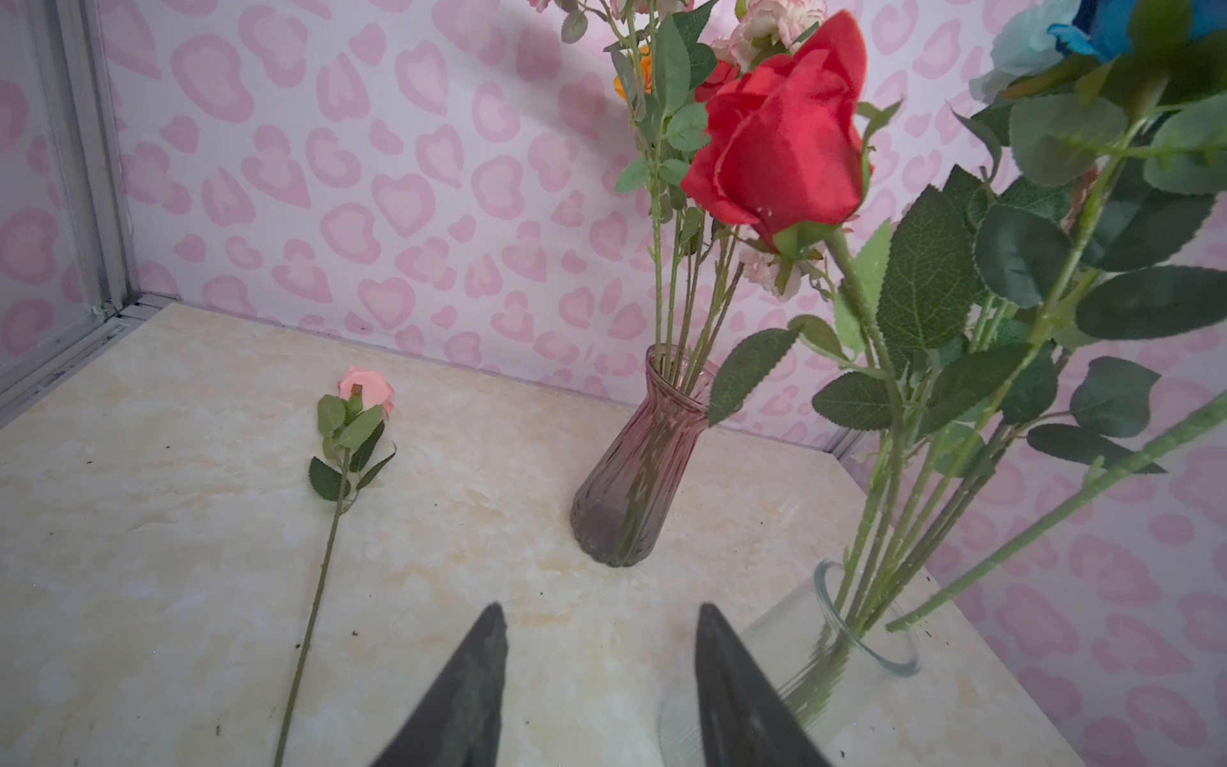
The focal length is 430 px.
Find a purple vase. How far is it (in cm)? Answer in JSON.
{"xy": [624, 496], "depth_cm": 43.3}
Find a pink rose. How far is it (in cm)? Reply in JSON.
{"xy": [377, 390], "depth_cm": 47.9}
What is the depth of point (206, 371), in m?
0.463
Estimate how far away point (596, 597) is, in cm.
42.9
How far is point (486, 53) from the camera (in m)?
0.480
